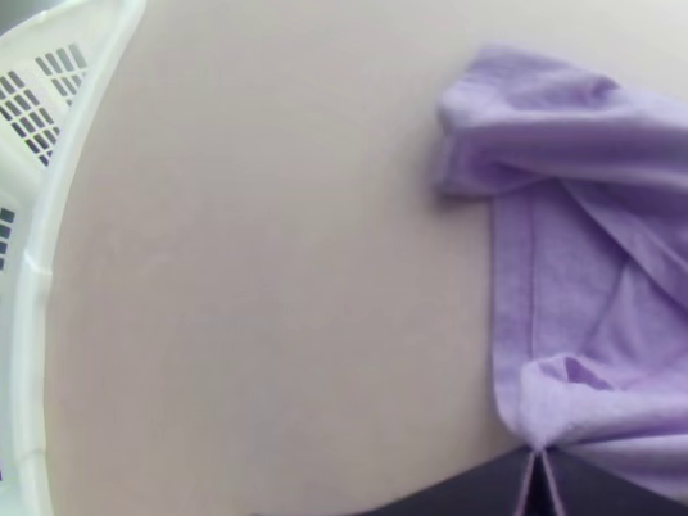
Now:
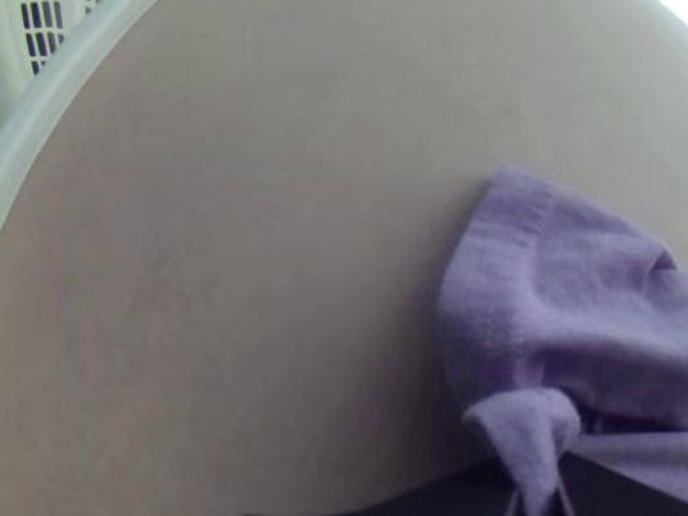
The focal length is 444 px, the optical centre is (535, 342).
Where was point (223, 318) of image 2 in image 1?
[187, 207]
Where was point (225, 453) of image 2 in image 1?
[194, 277]
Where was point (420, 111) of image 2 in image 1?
[278, 58]
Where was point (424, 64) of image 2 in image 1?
[278, 32]
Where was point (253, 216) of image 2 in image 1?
[195, 152]
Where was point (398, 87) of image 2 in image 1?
[263, 52]
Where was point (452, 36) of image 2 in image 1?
[294, 6]
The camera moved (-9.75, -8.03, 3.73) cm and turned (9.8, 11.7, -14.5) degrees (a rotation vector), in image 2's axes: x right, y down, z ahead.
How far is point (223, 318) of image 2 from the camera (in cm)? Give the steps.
In image 1: (187, 207)
Lens distortion: too large to triangulate
Depth by eye ~ 10.2 cm
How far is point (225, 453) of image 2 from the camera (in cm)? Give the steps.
In image 1: (194, 277)
Lens distortion: too large to triangulate
Depth by eye ~ 9.8 cm
